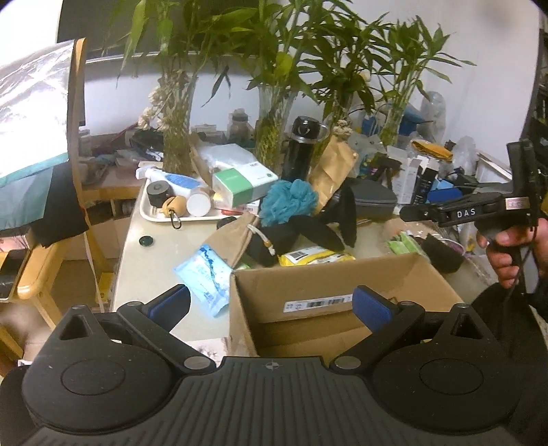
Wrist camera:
Checking the open cardboard box at [342, 284] against the point at [274, 94], the one with less depth is the open cardboard box at [342, 284].
The point at [84, 291] lies at roughly 81.3 cm from the camera.
The distance separating the point at [256, 317] and the open cardboard box at [342, 284] is roughly 10.8 cm.
In camera coordinates, the point at [250, 119] has a depth of 108.7 cm.
Seen from the camera, the point at [96, 197] lies at a depth of 77.0 cm.
Seen from the camera, the point at [86, 397] lies at a depth of 3.7 cm.
The image puts the point at [256, 317] at a depth of 27.8 cm.
As the crow flies, the point at [423, 251] to the point at [86, 397] is 66.5 cm.
